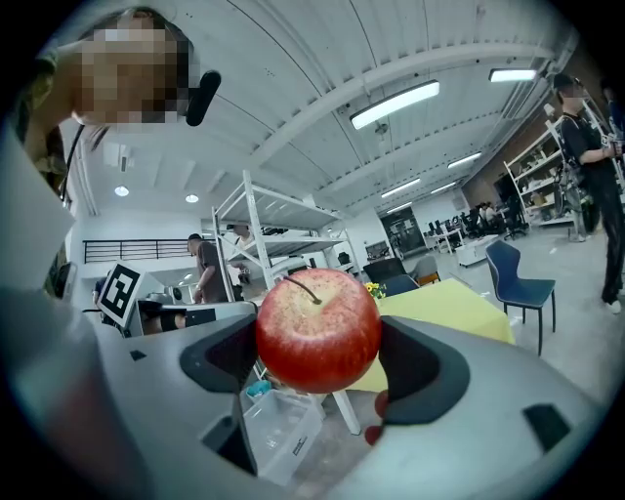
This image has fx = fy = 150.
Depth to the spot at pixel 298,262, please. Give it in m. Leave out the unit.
1.38
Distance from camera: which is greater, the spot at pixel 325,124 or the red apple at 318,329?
spot at pixel 325,124
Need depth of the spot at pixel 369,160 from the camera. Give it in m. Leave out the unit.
2.90
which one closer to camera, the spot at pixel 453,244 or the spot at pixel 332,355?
spot at pixel 332,355
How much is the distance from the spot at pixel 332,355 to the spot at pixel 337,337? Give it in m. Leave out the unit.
0.01
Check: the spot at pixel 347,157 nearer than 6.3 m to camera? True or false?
true
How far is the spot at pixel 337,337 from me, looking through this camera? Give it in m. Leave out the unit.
0.06
